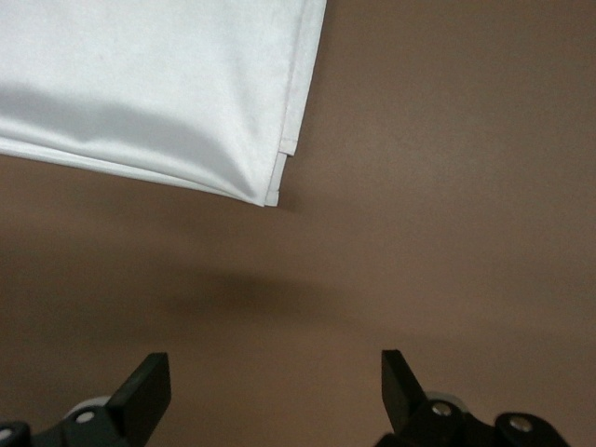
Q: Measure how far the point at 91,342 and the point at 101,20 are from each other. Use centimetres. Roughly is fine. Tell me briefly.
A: 24 cm
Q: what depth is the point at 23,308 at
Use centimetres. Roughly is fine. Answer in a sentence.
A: That's 28 cm.
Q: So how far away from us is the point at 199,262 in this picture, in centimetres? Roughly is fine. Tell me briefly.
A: Close to 27 cm.
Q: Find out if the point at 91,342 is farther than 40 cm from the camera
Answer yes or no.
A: No
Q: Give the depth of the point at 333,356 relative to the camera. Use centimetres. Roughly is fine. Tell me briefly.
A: 28 cm from the camera.
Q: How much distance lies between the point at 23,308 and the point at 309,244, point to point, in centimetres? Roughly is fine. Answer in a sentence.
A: I get 23 cm.
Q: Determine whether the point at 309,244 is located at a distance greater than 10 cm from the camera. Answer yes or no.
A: Yes
